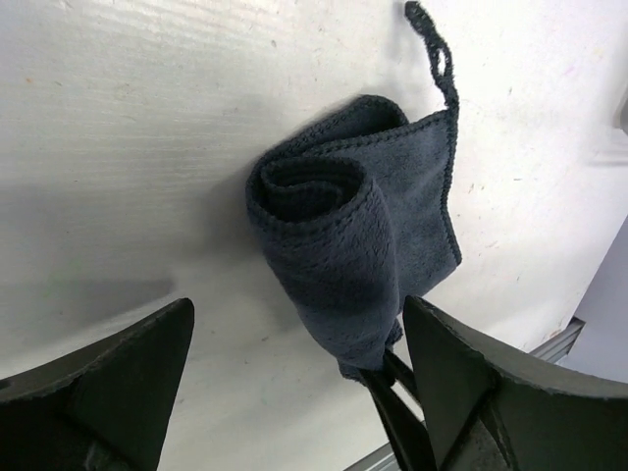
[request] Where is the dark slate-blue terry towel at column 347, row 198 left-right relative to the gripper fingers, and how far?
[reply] Right: 1.8cm
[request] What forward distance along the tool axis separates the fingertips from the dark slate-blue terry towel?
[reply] 2.4cm
